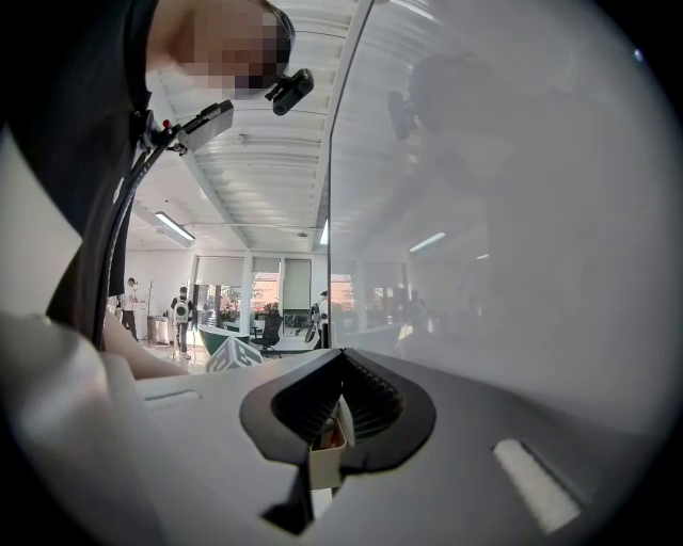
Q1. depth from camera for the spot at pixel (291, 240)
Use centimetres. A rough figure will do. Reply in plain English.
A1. The scene depth at the spot at pixel (291, 240) is 351 cm.

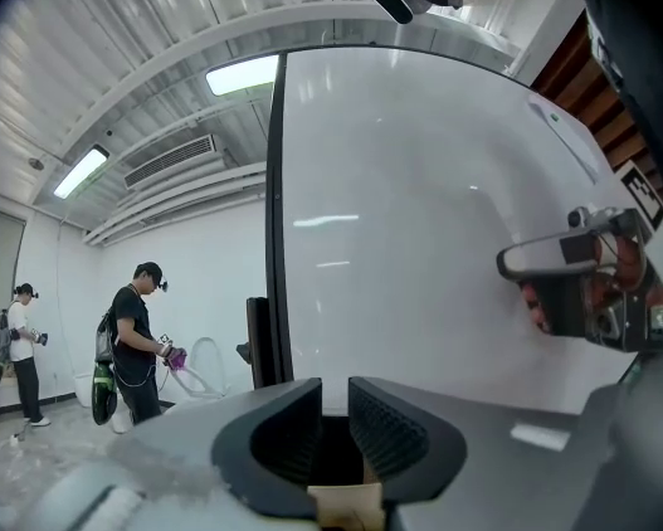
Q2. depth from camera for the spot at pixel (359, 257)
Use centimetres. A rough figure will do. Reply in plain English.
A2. The scene depth at the spot at pixel (359, 257) is 21 cm.

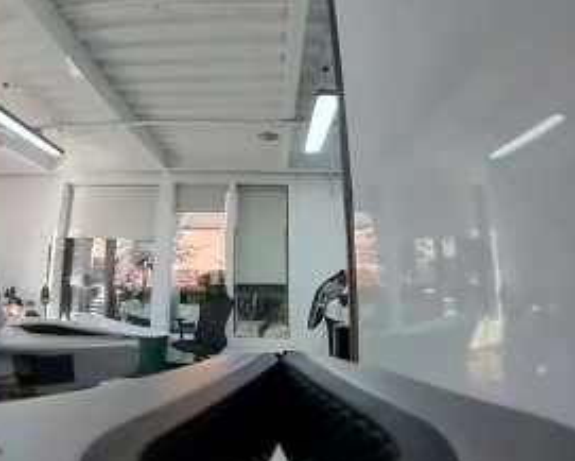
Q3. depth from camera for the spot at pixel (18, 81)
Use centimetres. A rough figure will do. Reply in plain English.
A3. The scene depth at the spot at pixel (18, 81) is 217 cm.

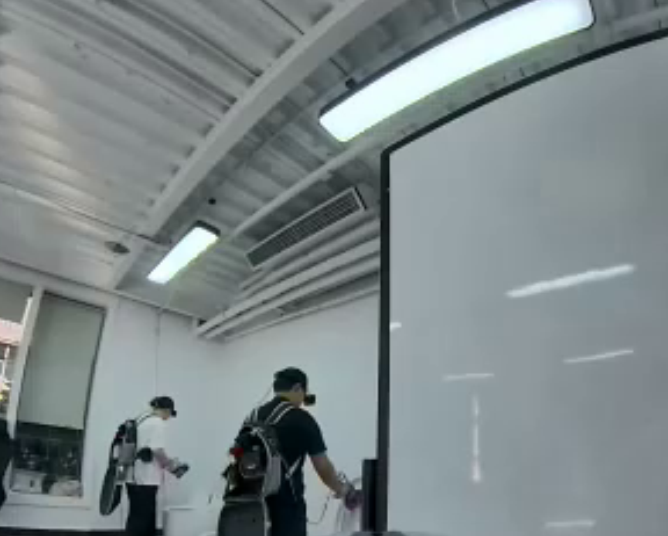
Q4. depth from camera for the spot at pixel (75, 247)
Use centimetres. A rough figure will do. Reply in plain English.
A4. The scene depth at the spot at pixel (75, 247) is 290 cm.

